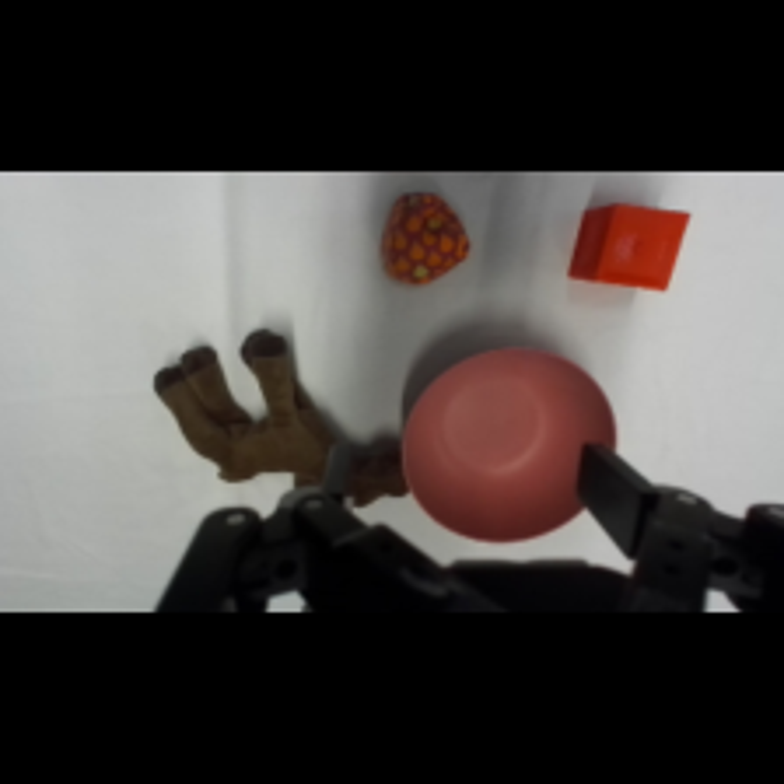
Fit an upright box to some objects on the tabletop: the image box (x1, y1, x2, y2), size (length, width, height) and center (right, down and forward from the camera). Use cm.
- red patterned toy strawberry: [382, 192, 469, 284]; [6.5, 6.3, 5.8]; [2.3, -12.2, 33.8] cm
- red block: [570, 206, 690, 290]; [6.4, 5.7, 5.3]; [18.2, -11.4, 34.1] cm

